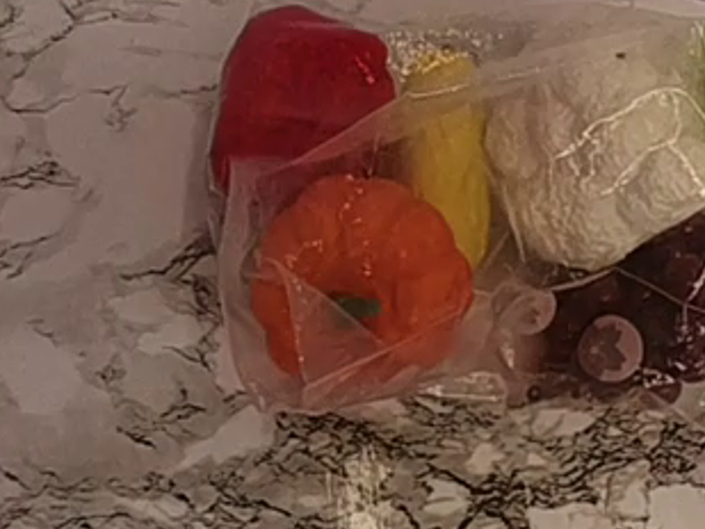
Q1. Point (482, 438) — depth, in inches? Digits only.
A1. 12.4

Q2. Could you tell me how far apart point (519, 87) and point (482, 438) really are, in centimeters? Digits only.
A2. 14.6

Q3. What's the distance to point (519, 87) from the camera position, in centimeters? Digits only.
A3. 30.1

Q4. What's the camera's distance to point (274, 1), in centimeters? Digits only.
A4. 39.8

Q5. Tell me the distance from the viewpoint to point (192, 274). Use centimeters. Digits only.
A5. 32.7

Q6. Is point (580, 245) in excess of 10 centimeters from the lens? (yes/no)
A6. Yes

